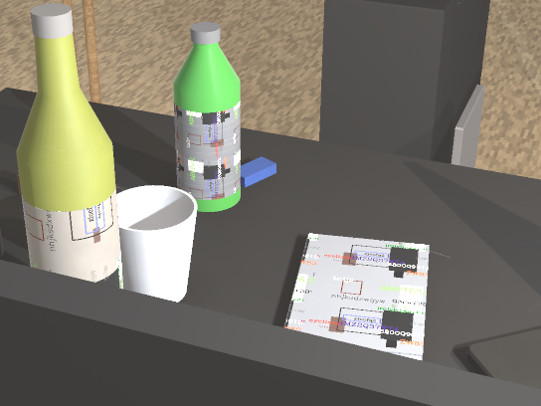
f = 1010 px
### Tell me the depth offset from the cup at 156,250 to the block at 257,171. Measure in m.
It's 0.251 m deeper.

### Find which of the spot at pixel 173,248 and the spot at pixel 145,183 lies farther from the camera.
I think the spot at pixel 145,183.

### What's the z-distance of the spot at pixel 157,114 from the camera? Measure in m.
It's about 1.293 m away.

### Of the spot at pixel 455,243 and the spot at pixel 56,218, which sits deeper in the scene?
That would be the spot at pixel 455,243.

### Report the depth value at the bottle at 208,122. Measure in m.
1.027 m.

